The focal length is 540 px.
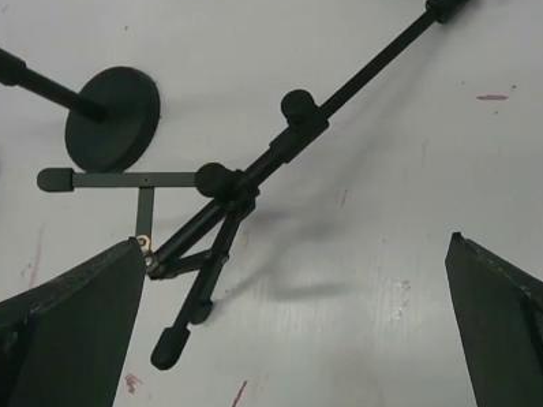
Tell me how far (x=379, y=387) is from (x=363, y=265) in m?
0.08

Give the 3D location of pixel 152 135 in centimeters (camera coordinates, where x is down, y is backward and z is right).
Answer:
(-6.2, -50.2, -10.9)

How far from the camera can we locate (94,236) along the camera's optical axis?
50.8cm

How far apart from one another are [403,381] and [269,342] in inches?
4.00

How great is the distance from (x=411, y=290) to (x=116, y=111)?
320 mm

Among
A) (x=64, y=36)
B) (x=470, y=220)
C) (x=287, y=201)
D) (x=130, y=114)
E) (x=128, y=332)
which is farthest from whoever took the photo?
(x=64, y=36)

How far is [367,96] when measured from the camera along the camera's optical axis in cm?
40.0

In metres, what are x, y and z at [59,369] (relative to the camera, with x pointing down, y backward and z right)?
(0.031, -0.106, -0.040)

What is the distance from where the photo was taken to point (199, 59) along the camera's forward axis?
0.50 m

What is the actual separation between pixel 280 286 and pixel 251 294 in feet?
0.08

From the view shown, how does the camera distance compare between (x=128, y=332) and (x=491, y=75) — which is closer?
(x=128, y=332)

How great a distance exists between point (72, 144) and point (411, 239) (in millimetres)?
345

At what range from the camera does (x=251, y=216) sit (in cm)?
42.7

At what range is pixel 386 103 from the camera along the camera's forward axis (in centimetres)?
39.0

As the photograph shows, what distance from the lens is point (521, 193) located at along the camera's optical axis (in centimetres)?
32.7

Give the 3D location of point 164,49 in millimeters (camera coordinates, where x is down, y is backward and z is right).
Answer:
(-149, -525, -103)

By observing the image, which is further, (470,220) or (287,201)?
(287,201)

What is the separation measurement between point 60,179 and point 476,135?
0.897ft

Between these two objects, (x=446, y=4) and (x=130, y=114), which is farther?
(x=130, y=114)

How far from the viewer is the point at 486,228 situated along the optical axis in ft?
1.09

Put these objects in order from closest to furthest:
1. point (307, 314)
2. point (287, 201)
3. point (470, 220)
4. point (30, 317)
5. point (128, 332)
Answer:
1. point (30, 317)
2. point (128, 332)
3. point (470, 220)
4. point (307, 314)
5. point (287, 201)

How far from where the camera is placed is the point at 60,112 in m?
0.58

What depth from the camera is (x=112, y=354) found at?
13.2 centimetres
